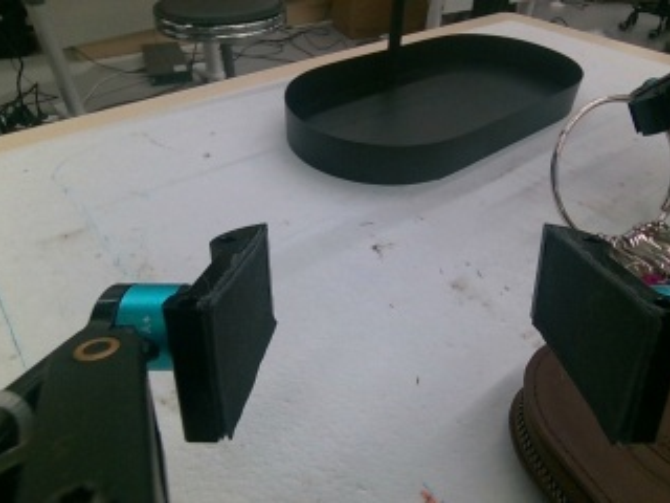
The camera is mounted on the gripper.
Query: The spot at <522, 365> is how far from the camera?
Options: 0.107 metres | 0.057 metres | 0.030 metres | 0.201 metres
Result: 0.201 metres
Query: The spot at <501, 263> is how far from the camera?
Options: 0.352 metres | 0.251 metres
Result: 0.251 metres
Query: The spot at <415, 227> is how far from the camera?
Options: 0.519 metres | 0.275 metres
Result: 0.275 metres
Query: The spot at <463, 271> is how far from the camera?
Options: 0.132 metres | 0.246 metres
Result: 0.246 metres
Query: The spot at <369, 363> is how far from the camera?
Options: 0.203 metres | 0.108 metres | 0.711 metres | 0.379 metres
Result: 0.203 metres
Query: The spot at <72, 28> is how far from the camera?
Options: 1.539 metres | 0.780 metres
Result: 1.539 metres
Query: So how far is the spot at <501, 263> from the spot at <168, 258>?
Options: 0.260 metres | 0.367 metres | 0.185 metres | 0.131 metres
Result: 0.185 metres
